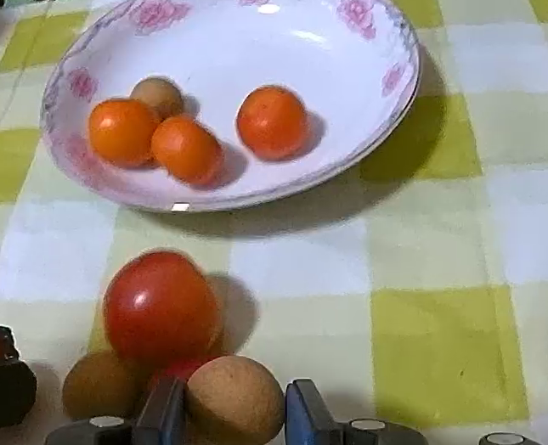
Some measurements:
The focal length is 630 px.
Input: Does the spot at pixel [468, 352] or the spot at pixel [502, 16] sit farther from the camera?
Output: Of the two, the spot at pixel [468, 352] and the spot at pixel [502, 16], the farther is the spot at pixel [502, 16].
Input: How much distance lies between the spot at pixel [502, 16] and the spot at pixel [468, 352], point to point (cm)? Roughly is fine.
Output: The spot at pixel [502, 16] and the spot at pixel [468, 352] sit about 22 cm from each other.
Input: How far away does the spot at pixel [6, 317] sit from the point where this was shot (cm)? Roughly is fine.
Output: The estimated depth of the spot at pixel [6, 317] from the camera is 26 cm.
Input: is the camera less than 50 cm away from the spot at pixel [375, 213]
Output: Yes
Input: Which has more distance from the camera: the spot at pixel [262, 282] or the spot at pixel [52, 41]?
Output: Between the spot at pixel [52, 41] and the spot at pixel [262, 282], the more distant from the lens is the spot at pixel [52, 41].
